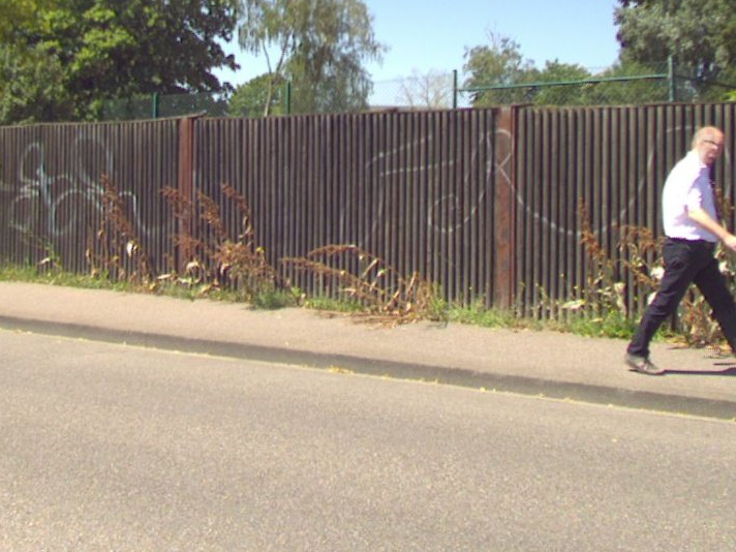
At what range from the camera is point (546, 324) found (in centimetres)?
997

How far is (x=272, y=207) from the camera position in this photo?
457 inches

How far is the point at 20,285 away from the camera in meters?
13.0

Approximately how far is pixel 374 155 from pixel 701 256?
13.1 feet

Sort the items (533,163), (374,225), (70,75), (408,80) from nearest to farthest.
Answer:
(533,163), (374,225), (408,80), (70,75)

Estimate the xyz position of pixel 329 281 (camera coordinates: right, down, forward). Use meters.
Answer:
(-0.42, 0.05, 10.64)

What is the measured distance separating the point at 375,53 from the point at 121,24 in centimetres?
2371

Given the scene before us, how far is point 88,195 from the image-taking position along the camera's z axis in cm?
1294

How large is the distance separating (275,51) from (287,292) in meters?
68.7

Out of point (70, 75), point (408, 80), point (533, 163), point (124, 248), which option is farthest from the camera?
point (70, 75)

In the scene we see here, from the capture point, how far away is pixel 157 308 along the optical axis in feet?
36.1

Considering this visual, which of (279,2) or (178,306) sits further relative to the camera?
(279,2)

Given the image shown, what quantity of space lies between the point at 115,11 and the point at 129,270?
53.4 meters

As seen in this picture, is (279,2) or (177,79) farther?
(279,2)

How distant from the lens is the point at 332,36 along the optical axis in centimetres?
7805

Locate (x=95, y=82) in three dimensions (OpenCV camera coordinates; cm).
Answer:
(-1711, -1172, 6251)

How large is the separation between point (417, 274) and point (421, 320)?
670 mm

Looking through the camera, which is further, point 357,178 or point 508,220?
point 357,178

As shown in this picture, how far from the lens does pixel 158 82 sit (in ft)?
205

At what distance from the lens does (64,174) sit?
1317 centimetres

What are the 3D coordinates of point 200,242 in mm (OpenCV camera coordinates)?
(-1963, -365, 11901)

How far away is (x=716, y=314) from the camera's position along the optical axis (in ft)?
26.0

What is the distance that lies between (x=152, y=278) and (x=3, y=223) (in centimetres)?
283
